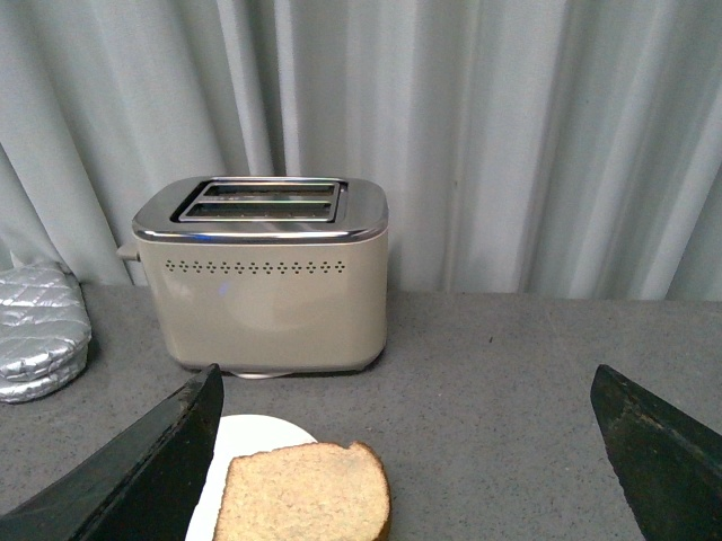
In the plane at right angles to the fingers, the tool must move to align with the plate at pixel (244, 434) by 11.9 centimeters to the left and 27.1 centimeters down.
For alignment with the bread, the direction of travel is left.
The toaster lies ahead of the gripper tips, along the gripper axis, by 29.1 centimeters.
